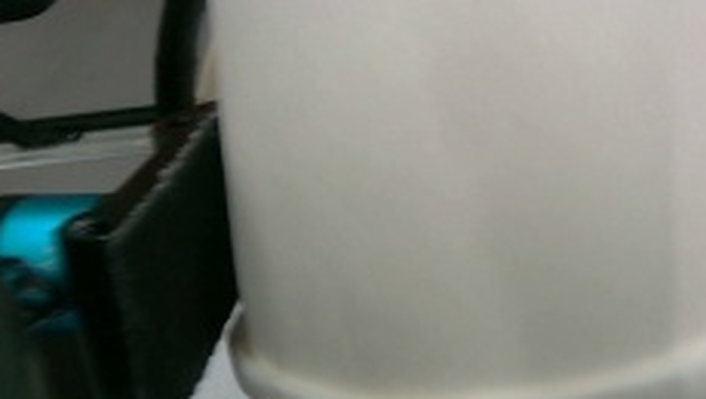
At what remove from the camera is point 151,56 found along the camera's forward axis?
1712 mm

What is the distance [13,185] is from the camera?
1421 millimetres

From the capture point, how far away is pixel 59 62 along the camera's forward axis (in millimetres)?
1768

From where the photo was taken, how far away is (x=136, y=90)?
160.0cm

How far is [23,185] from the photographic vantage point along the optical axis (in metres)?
1.42
